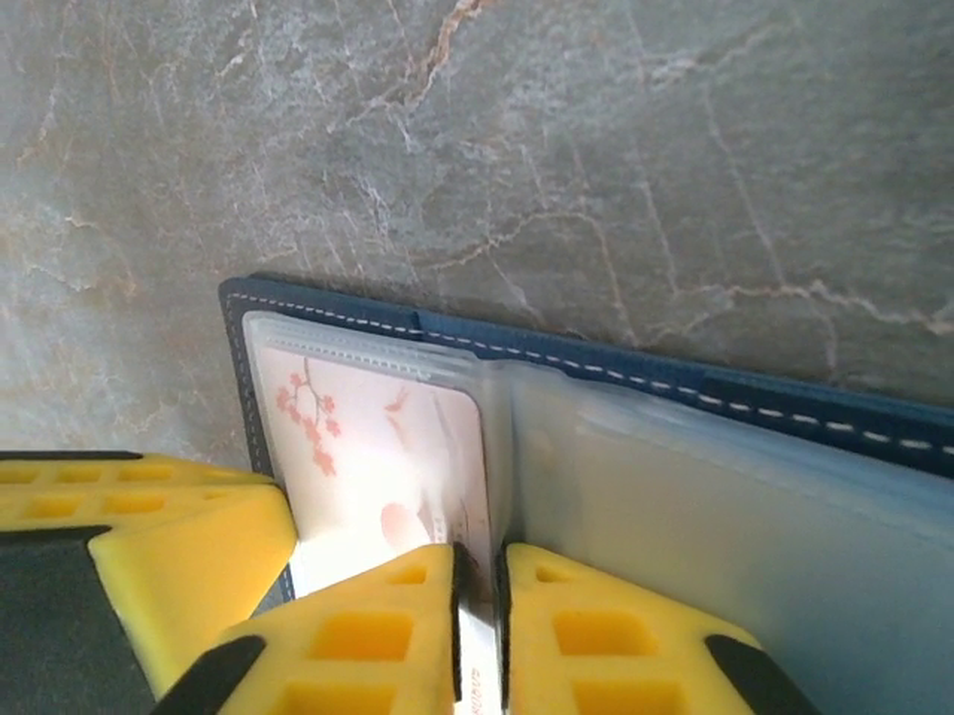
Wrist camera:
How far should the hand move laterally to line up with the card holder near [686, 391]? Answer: Right by 23 mm.
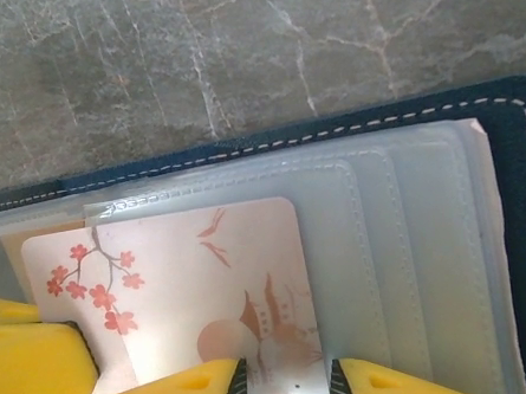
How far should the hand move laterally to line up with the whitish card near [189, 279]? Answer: Left by 19 mm.
